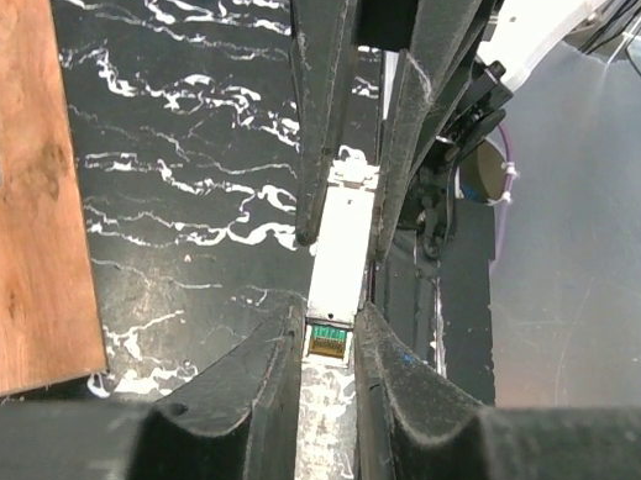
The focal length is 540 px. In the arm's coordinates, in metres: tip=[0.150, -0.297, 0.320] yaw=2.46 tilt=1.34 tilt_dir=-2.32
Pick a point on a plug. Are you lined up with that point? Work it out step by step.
Plug: at (330, 267)
Where the gripper would land if lowered straight down: (326, 307)
Offset right in the picture ≈ -0.002 m
Offset up in the picture ≈ 0.006 m
Picture right, in the arm's axes = (cos(yaw), sin(yaw)) = (cos(2.46), sin(2.46)) = (-0.777, 0.630)
Picture up, in the arm's axes = (-sin(yaw), cos(yaw)) = (-0.630, -0.777)
Move = offset right × picture right + offset up × picture up = -0.002 × (-0.777, 0.630) + 0.006 × (-0.630, -0.777) = (-0.002, -0.006) m
Target = tip + move = (0.150, -0.297) + (-0.002, -0.006) = (0.148, -0.303) m
Distance to move = √((-0.002)² + (-0.006)²) = 0.006 m
Lined up (within 0.02 m)? 0.006 < 0.02, so yes
